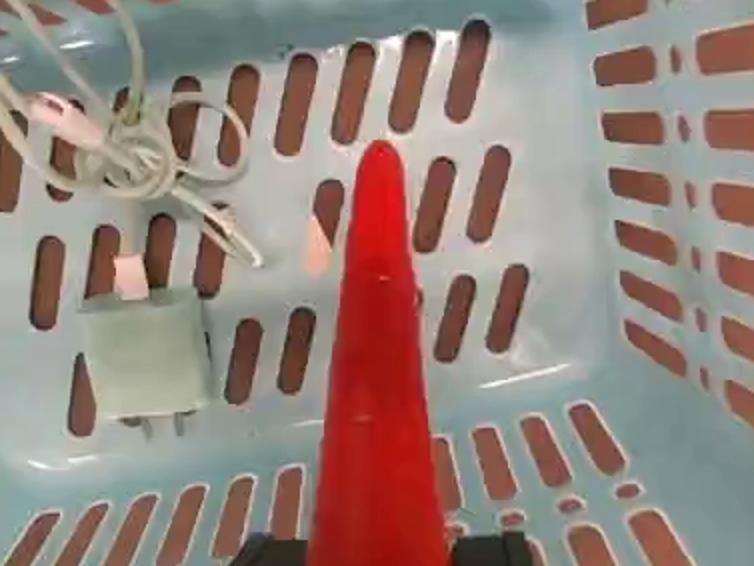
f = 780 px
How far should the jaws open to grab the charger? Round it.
0.04 m
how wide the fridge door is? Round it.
no fridge door visible
